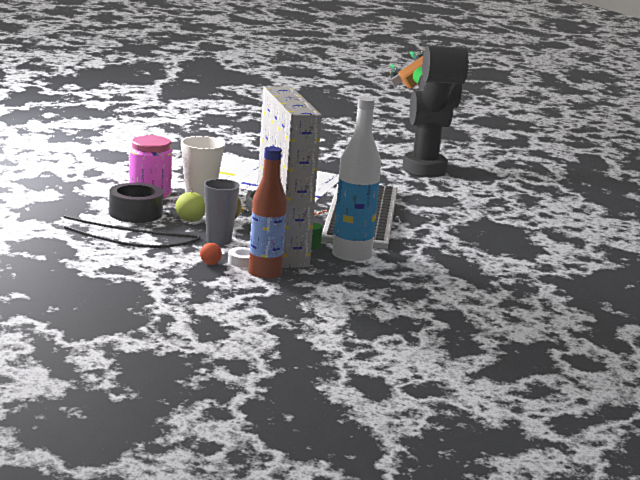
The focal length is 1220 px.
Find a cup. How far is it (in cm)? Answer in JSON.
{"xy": [220, 209], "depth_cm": 227.3}
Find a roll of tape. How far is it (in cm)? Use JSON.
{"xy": [135, 202], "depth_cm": 236.8}
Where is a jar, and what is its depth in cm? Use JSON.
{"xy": [151, 161], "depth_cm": 247.6}
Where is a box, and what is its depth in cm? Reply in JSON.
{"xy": [297, 164], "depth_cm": 215.6}
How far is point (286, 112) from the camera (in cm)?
214.8
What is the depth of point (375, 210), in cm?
227.1
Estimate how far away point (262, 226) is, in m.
2.137
